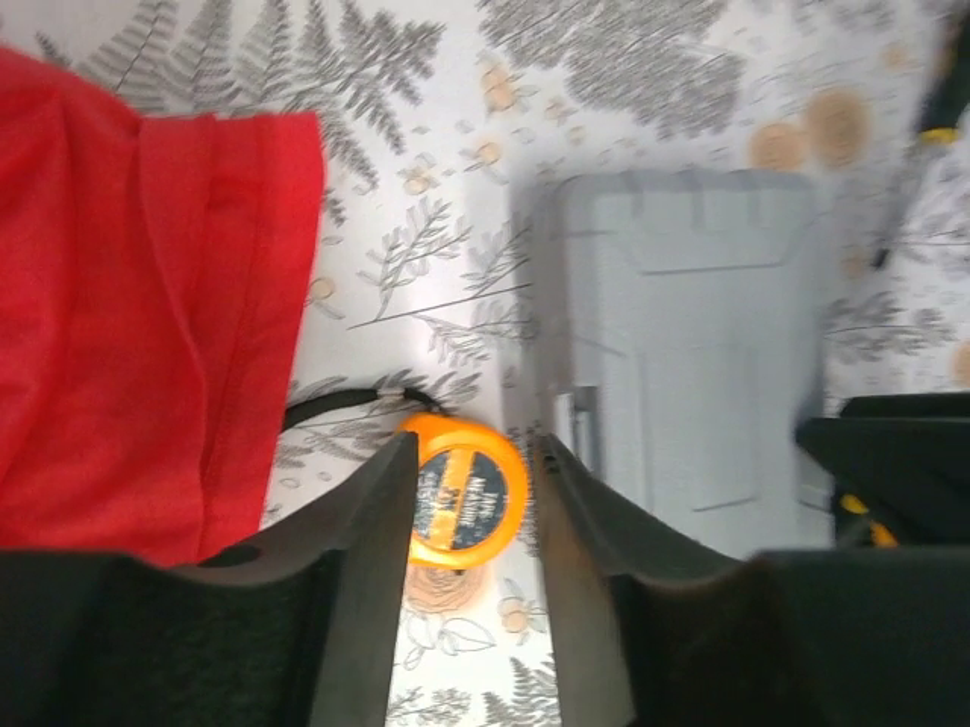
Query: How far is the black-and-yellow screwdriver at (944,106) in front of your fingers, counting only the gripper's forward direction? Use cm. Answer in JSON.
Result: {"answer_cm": 21.3}
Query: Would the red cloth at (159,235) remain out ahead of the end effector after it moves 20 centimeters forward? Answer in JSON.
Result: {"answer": false}
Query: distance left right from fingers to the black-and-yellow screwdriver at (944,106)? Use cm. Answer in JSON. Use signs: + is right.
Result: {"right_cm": 23.8}
